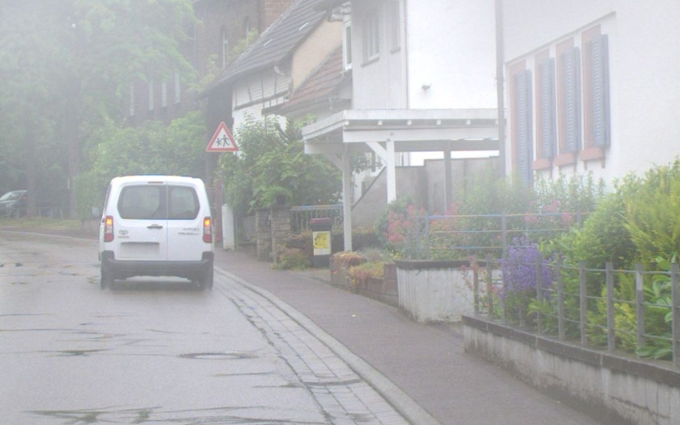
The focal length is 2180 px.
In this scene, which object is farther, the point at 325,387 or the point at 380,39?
the point at 380,39

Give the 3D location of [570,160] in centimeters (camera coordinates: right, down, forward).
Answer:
(323, -74, 3060)

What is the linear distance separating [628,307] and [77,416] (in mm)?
3836

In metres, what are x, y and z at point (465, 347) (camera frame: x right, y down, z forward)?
(1.24, 1.32, 21.53)

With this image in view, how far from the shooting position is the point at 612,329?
14.3 m

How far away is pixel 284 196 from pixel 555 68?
11286 millimetres

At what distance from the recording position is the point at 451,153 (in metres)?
40.9

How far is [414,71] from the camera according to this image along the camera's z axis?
4687 centimetres

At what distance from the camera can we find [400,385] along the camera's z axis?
17330 mm

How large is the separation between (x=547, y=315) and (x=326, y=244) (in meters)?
25.0

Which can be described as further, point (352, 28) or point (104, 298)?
point (352, 28)

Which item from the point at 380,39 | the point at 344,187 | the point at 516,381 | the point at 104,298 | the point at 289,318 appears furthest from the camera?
the point at 380,39

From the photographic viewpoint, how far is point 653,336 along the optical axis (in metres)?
12.7

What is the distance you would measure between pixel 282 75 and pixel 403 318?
37.1m

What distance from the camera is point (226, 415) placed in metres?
15.3

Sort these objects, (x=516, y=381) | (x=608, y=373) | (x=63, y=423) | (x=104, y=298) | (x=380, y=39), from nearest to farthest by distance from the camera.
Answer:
(x=608, y=373), (x=63, y=423), (x=516, y=381), (x=104, y=298), (x=380, y=39)

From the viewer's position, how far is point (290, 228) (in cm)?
4573

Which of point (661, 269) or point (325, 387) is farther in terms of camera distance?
point (325, 387)

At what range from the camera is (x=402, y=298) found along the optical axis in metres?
28.7

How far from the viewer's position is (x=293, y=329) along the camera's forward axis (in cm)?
2537

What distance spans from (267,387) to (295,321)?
9.14 metres

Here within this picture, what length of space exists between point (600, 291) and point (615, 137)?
13038 mm

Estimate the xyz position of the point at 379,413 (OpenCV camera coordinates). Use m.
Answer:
(0.28, 1.42, 15.49)
